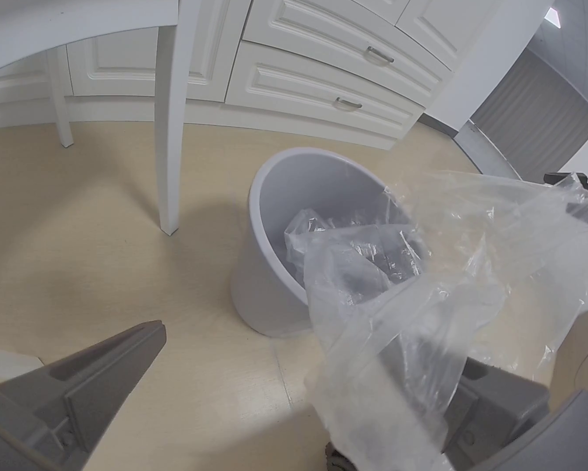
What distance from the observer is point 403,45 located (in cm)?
51.7

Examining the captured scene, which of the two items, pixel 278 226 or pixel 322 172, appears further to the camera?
pixel 278 226

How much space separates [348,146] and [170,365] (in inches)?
34.60

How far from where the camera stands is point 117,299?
29.3 centimetres

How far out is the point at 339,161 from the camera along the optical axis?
307 millimetres

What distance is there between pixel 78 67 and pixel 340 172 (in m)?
0.608

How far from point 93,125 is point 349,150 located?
856mm

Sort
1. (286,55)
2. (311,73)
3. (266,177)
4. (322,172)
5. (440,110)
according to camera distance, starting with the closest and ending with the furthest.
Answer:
(266,177), (322,172), (286,55), (311,73), (440,110)

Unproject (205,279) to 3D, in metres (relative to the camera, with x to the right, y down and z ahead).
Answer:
(-0.154, 0.078, 0.379)

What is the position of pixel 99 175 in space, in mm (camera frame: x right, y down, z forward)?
(-414, -122, 370)

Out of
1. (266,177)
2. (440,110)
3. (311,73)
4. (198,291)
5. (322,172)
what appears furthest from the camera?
(440,110)

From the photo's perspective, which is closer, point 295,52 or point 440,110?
point 295,52

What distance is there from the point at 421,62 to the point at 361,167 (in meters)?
0.633

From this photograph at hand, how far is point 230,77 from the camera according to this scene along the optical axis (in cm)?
48.1

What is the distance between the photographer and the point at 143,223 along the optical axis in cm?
37.3

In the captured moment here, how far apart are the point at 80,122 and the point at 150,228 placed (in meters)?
0.411

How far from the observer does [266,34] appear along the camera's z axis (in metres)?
0.407

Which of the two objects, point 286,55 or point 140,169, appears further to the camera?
point 286,55

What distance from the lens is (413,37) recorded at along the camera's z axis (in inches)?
19.66

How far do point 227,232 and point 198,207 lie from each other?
0.272 feet

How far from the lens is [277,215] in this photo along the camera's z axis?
360mm

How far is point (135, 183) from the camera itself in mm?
404

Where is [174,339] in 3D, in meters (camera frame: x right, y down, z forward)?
(-0.179, 0.165, 0.309)
